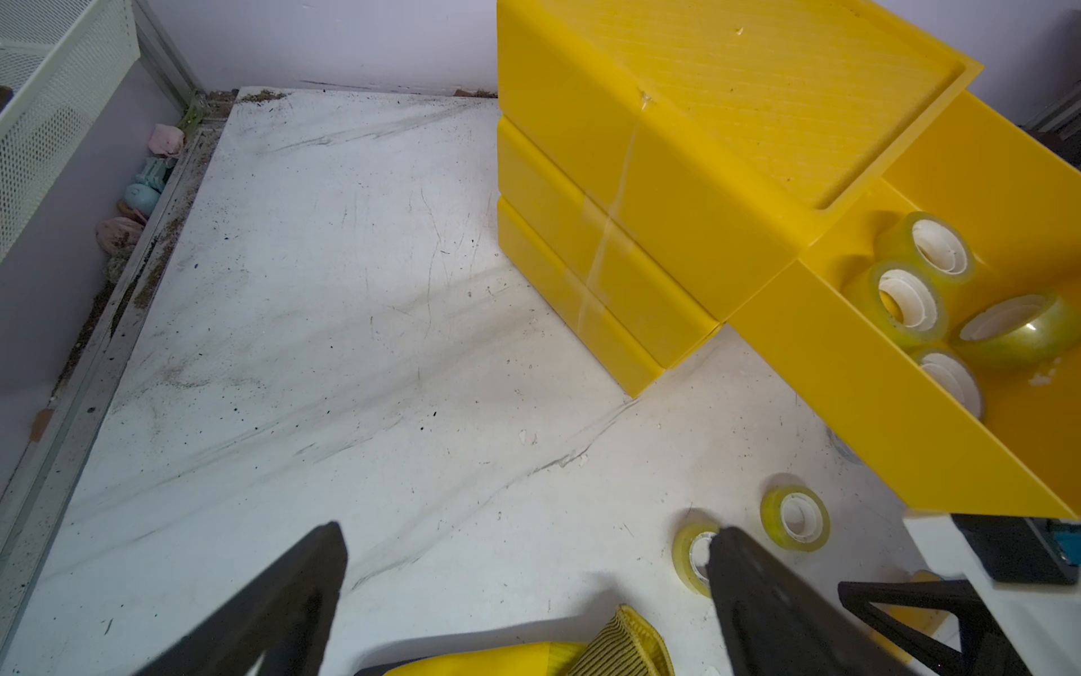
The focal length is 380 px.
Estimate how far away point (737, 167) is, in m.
0.164
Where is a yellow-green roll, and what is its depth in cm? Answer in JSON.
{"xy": [921, 240], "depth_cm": 24.0}
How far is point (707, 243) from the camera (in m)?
0.188
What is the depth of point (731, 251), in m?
0.180
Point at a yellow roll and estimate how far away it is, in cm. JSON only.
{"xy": [794, 510], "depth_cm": 32.4}
